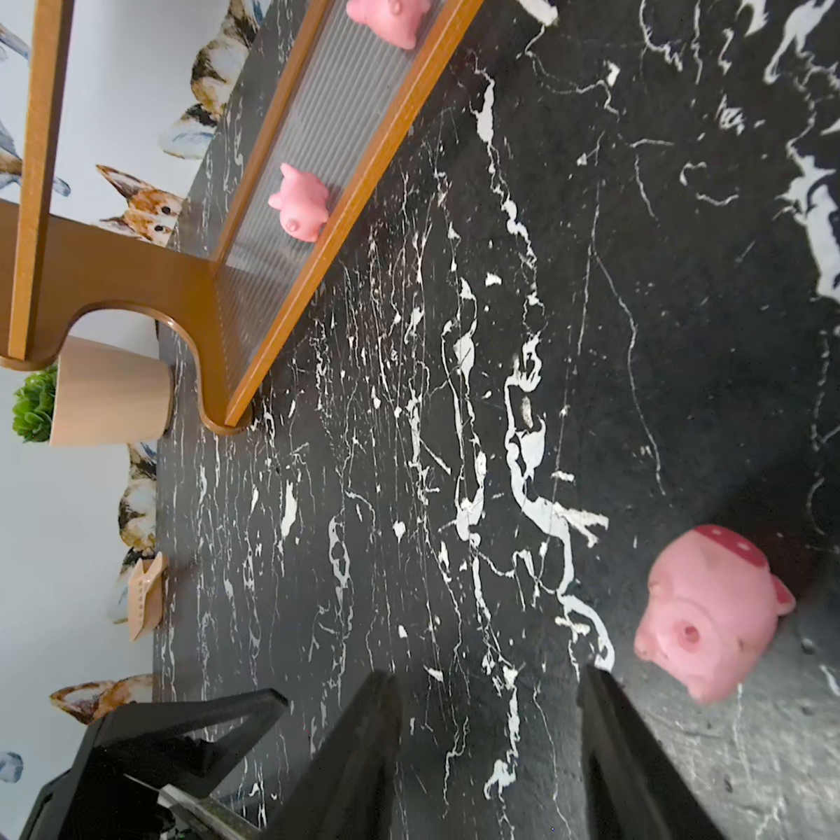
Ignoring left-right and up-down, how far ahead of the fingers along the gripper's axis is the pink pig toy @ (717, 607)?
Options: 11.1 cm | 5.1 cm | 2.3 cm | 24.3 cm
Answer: 2.3 cm
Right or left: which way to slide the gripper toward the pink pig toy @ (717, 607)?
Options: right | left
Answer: right
